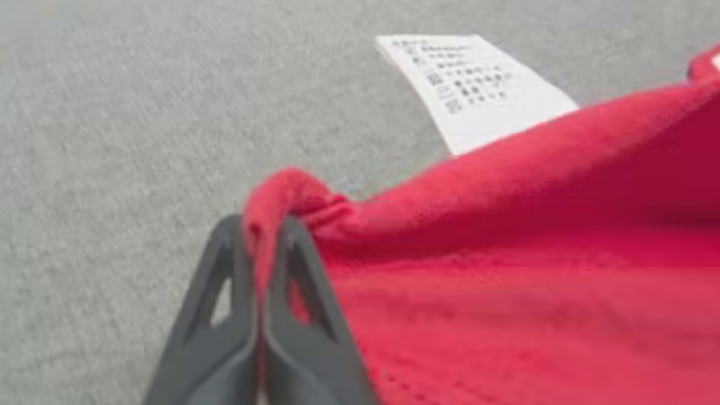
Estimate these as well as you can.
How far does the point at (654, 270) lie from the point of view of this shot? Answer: approximately 16.4 cm
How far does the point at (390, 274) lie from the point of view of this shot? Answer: approximately 15.4 cm
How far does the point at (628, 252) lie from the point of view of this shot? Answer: approximately 16.9 cm
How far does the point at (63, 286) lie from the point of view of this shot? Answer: approximately 15.2 cm
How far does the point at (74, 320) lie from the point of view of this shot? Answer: approximately 14.6 cm
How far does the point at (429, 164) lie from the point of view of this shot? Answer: approximately 19.6 cm
